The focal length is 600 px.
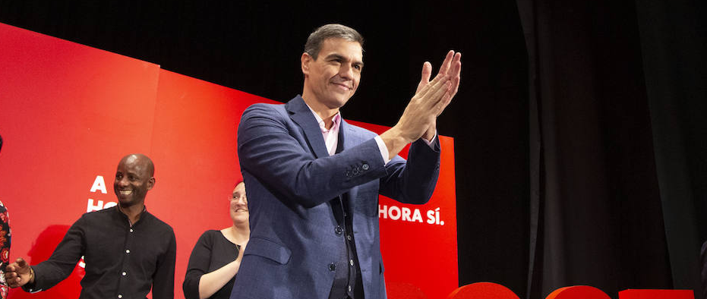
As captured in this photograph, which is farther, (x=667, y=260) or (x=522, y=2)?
(x=522, y=2)

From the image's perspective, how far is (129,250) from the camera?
10.6ft

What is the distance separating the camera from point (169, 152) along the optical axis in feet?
14.1

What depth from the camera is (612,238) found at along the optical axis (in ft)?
19.4

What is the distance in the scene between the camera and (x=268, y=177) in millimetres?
1460

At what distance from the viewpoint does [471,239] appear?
723 cm

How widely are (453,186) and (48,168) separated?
3.35 m

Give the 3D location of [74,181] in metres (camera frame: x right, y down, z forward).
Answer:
(-1.83, 0.21, 3.77)

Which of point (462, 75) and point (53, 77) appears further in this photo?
point (462, 75)

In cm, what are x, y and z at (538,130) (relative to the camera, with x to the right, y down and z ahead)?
(208, -21, 691)

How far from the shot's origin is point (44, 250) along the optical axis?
3.57 metres

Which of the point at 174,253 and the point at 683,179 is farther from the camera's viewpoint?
the point at 683,179

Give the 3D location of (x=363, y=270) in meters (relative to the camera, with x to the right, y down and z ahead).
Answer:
(0.02, 0.30, 1.47)

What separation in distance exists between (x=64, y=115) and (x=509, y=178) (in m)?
5.15

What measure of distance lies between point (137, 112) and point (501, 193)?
461 cm

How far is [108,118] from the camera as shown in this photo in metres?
4.03

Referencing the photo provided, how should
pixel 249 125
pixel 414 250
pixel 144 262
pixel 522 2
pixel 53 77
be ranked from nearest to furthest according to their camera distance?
pixel 249 125 < pixel 144 262 < pixel 53 77 < pixel 414 250 < pixel 522 2

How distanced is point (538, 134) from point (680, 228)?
190cm

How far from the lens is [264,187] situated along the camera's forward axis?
152cm

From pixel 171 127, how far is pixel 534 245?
4.42m

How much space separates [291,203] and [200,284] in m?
1.85

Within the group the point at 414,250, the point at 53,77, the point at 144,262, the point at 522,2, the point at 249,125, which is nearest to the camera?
the point at 249,125

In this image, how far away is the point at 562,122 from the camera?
248 inches
